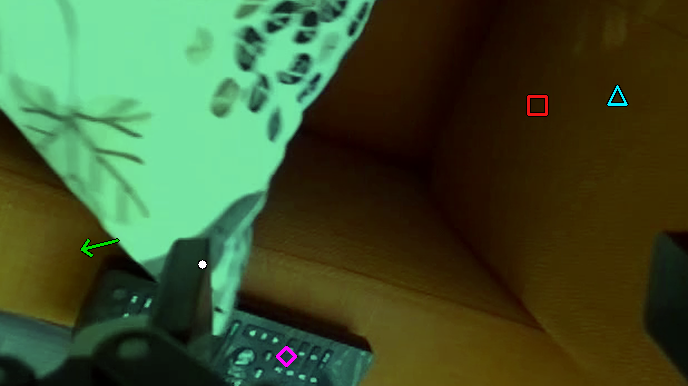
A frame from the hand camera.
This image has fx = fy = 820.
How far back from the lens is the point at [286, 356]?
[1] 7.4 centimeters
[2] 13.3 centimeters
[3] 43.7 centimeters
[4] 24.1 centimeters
[3]
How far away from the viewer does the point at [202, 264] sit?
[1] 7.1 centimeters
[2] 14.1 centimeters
[2]
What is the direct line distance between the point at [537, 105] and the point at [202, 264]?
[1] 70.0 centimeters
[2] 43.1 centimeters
[2]
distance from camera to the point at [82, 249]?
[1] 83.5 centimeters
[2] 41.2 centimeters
[2]
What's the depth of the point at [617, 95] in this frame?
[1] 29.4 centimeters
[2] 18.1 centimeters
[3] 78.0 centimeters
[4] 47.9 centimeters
[4]
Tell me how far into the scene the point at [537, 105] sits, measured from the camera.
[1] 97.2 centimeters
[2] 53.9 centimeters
[2]
